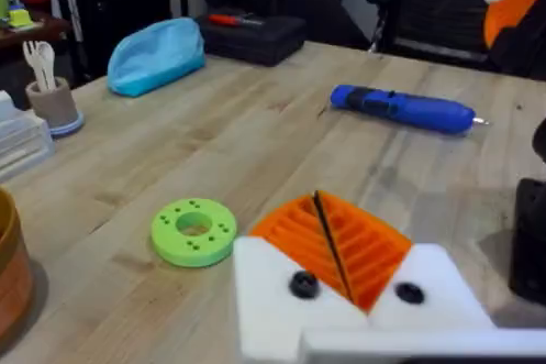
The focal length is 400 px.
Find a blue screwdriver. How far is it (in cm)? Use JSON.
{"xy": [443, 116], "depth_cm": 57.3}
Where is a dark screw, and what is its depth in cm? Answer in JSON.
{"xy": [303, 286], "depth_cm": 11.2}
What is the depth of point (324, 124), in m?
0.620
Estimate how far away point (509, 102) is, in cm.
67.5
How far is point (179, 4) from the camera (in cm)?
211.3
